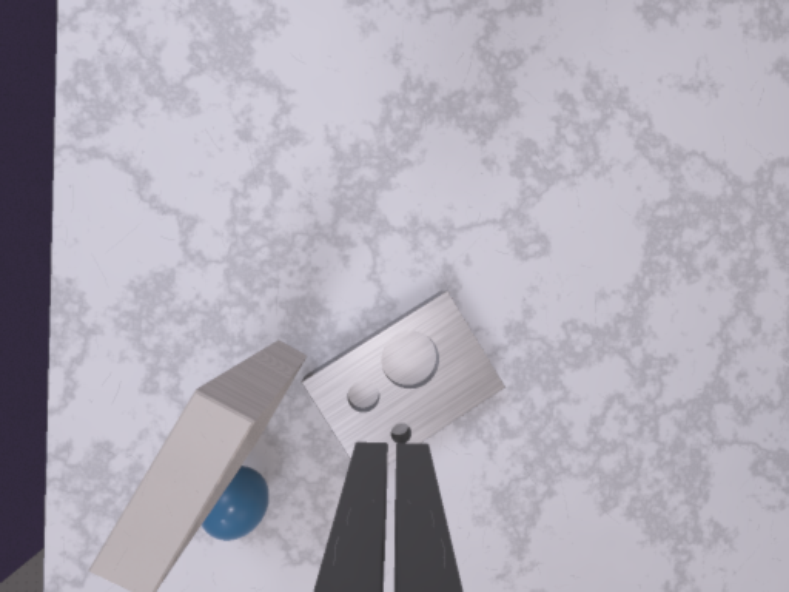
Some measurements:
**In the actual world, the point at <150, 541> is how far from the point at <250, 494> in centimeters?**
Approx. 11 centimeters.

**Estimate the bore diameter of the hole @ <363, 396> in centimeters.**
Approx. 2 centimeters.

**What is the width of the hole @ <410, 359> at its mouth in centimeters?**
Approx. 4 centimeters.

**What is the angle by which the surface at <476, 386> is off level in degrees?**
Approx. 0°.

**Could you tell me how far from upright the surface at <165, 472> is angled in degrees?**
Approx. 90°.

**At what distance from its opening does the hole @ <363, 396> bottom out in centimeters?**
Approx. 1 centimeter.

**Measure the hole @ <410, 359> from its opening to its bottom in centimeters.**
Approx. 1 centimeter.

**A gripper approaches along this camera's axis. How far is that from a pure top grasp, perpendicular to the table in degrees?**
Approx. 5°.

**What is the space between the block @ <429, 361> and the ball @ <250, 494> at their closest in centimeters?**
Approx. 5 centimeters.

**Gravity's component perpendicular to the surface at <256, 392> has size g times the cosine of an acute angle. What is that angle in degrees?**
Approx. 90°.

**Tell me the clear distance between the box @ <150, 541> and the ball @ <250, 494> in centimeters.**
Approx. 1 centimeter.

